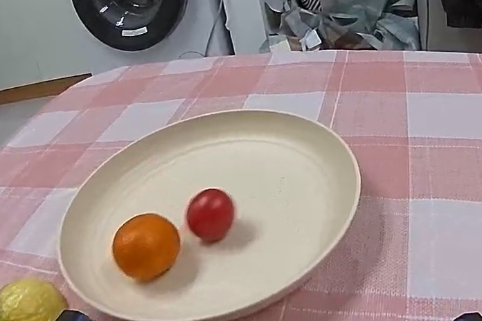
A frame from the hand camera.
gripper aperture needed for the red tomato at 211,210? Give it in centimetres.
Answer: Roughly 2.8 centimetres.
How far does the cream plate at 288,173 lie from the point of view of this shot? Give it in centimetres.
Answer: Roughly 29.5 centimetres.
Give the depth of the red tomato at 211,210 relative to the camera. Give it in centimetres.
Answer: Roughly 24.2 centimetres.
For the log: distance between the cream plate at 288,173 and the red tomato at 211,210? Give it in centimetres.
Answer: Roughly 7.4 centimetres.
